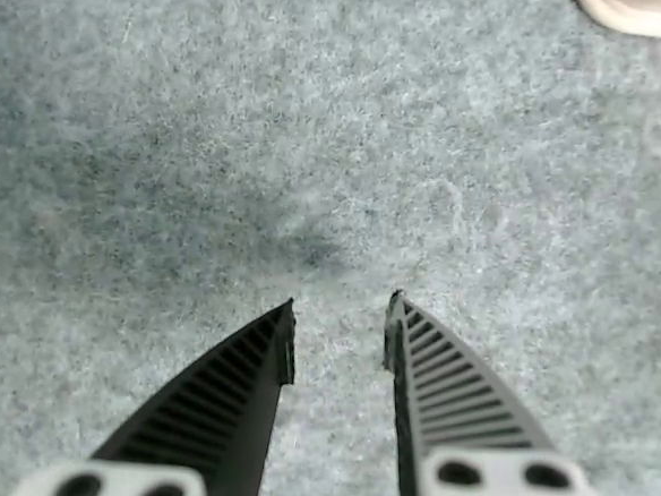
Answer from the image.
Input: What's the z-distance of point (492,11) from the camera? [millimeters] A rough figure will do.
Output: 135
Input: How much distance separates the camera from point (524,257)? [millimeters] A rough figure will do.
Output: 146
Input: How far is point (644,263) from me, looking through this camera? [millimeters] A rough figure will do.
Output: 145
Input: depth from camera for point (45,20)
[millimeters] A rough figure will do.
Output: 141
